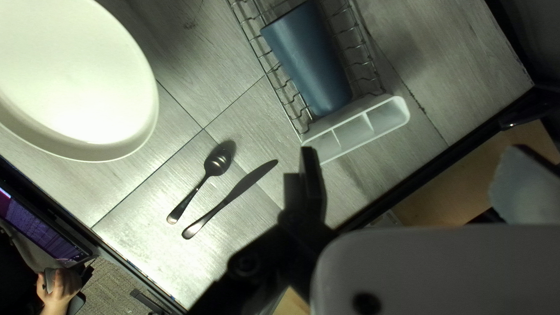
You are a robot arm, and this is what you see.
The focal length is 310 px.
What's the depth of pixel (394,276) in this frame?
7.2 cm.
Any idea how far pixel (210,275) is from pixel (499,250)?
64.4 cm.
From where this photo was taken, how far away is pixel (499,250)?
7.7 cm.
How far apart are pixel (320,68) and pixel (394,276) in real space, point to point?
38.6 cm.
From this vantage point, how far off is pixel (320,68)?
42.8 cm.
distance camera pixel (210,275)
65.0 cm.
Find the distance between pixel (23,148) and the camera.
55.6 cm.
